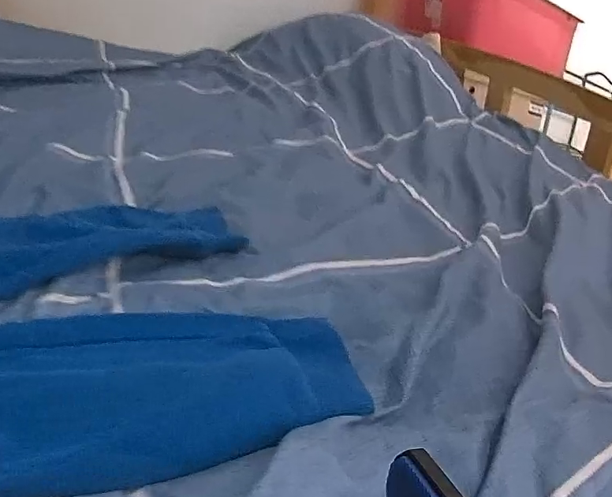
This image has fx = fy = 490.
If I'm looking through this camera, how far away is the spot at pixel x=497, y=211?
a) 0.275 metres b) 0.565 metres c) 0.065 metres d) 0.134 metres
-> b) 0.565 metres
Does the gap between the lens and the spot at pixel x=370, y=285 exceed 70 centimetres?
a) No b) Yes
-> a) No
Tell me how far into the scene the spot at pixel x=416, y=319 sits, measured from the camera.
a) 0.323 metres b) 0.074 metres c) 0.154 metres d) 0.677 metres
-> a) 0.323 metres
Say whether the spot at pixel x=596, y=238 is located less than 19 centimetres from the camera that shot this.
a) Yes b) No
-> b) No
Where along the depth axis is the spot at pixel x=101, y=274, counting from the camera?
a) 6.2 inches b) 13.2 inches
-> b) 13.2 inches
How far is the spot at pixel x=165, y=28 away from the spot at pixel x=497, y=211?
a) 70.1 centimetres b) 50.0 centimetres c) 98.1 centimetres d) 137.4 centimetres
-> c) 98.1 centimetres
